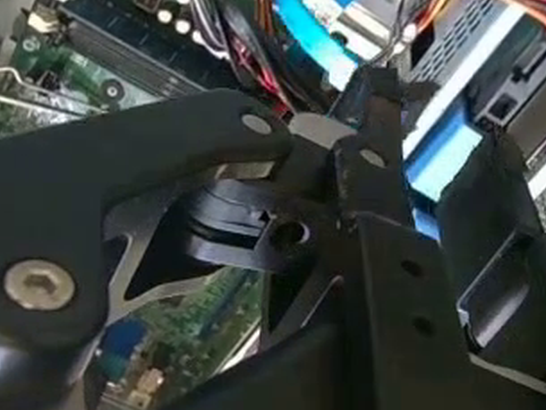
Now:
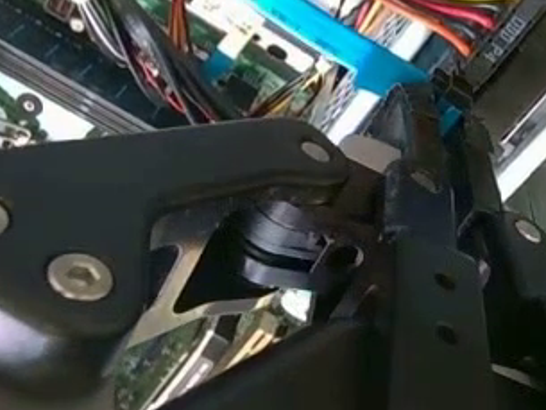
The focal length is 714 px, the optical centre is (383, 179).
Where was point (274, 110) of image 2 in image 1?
hidden
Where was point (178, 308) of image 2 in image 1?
on the gripper
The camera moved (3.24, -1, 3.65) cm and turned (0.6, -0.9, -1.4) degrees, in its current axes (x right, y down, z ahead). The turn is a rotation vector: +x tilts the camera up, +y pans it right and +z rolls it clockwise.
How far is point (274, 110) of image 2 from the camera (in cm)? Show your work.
In image 1: hidden, so can't triangulate
Estimated depth ≈ 26.3 cm
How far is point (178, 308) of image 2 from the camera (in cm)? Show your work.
In image 1: it moves with the camera, so can't triangulate
Estimated depth ≈ 10.0 cm
